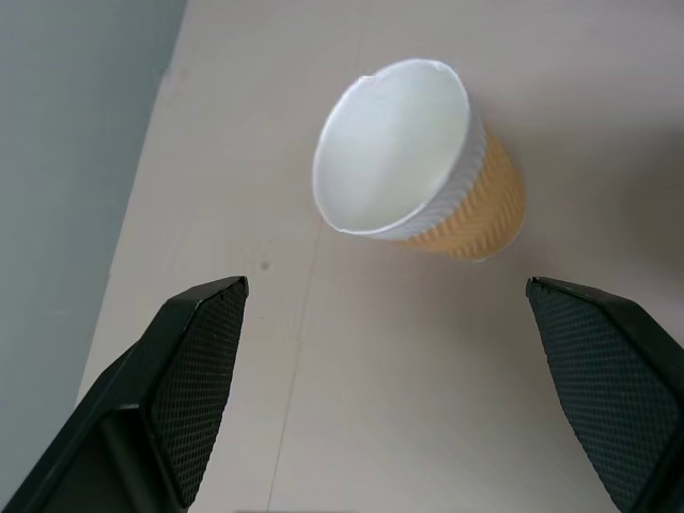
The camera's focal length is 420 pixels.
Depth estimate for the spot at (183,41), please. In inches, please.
approx. 22.4in
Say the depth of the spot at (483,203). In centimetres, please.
approx. 16.5cm
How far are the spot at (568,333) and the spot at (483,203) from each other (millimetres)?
approx. 88mm
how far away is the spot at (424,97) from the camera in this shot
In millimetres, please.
approx. 174mm
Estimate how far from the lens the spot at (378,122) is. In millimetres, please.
approx. 185mm
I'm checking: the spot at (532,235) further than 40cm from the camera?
no
